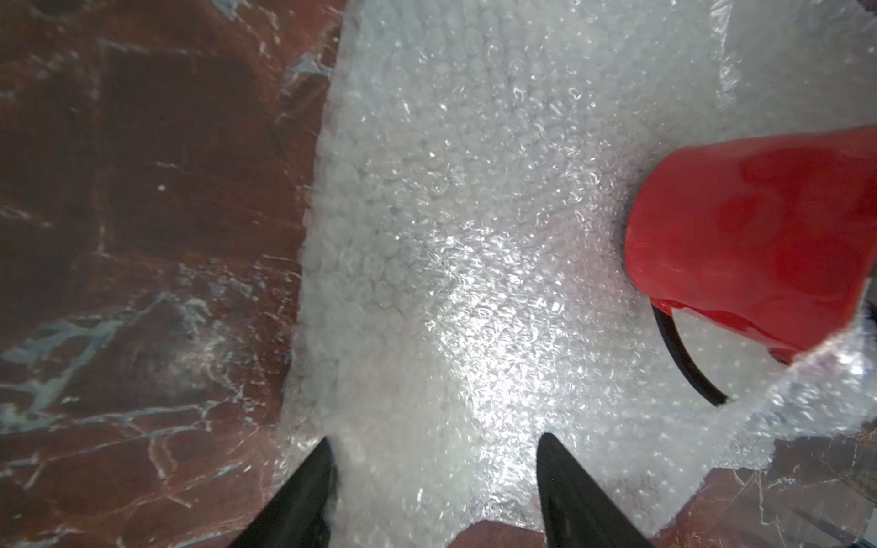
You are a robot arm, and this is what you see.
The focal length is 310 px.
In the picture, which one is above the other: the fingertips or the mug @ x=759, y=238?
the mug @ x=759, y=238
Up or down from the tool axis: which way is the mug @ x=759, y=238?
up
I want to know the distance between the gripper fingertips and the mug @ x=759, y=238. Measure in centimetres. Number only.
14
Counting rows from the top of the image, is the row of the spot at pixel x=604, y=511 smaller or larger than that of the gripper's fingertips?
larger
